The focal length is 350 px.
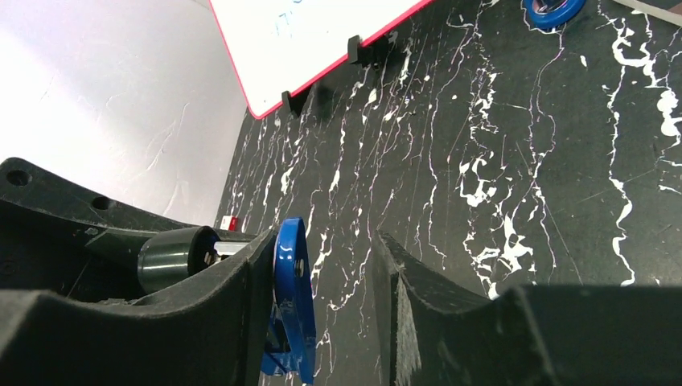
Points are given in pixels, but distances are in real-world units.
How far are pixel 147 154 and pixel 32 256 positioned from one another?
22.96 inches

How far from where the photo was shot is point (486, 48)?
1.004 ft

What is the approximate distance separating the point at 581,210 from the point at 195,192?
0.684 meters

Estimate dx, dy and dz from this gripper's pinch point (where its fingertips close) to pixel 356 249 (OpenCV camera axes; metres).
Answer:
(0.023, 0.037, 0.210)

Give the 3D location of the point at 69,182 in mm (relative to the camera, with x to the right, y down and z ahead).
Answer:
(-126, -7, 160)

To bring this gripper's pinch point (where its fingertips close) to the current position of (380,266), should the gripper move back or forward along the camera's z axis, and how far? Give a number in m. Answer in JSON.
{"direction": "back", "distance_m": 0.035}

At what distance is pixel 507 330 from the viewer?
0.120 feet

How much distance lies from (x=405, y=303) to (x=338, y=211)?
0.330 m

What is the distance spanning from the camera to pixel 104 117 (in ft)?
2.064

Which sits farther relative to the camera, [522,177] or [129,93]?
[129,93]

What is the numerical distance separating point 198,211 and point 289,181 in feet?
1.034

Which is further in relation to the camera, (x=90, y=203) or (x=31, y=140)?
(x=31, y=140)

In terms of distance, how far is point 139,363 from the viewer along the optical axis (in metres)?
0.051

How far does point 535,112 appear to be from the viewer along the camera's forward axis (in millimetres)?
255

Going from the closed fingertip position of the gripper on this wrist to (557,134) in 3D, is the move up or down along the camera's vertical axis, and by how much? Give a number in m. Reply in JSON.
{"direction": "up", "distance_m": 0.060}

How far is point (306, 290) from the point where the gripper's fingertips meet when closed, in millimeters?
24

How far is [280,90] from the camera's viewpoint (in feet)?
1.674

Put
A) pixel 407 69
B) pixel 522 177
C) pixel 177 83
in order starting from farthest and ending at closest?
pixel 177 83, pixel 407 69, pixel 522 177

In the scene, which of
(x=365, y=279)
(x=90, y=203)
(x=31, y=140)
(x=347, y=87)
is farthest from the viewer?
(x=31, y=140)

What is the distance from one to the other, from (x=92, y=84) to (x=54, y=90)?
0.056m

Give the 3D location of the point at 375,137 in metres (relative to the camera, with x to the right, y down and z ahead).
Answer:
(0.038, -0.066, 0.390)

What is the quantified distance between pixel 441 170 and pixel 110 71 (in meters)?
0.645

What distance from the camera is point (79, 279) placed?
0.532 feet

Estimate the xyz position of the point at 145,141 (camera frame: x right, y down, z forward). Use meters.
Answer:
(-0.379, -0.107, 0.671)

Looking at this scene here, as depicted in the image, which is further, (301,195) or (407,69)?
(301,195)

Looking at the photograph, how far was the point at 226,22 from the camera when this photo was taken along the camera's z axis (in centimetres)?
55.5

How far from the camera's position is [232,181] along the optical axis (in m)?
0.704
